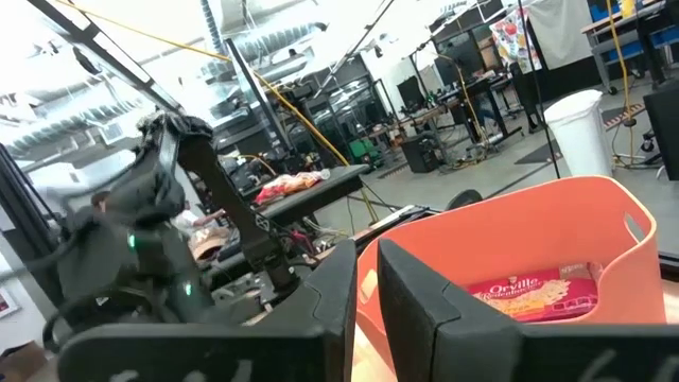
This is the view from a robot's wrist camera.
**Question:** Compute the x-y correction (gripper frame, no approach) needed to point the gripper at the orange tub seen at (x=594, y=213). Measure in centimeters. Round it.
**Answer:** 25 to the right; 9 down

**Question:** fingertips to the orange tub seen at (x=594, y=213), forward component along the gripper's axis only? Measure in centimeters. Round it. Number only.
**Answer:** 23

